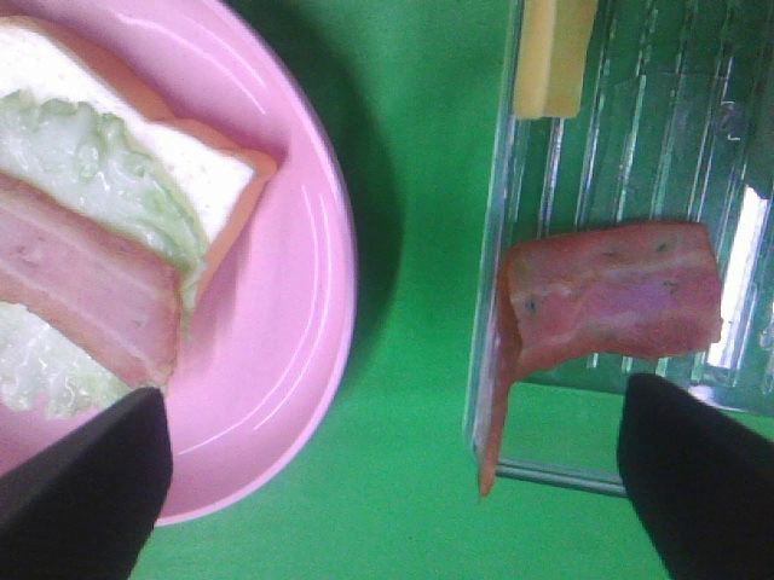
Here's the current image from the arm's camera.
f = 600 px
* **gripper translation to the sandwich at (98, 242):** Left 9.0 cm; up 1.1 cm; forward 8.4 cm
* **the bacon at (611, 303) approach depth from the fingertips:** 7.4 cm
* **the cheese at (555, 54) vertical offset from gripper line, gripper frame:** Up 6.9 cm
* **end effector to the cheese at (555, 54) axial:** 1.8 cm
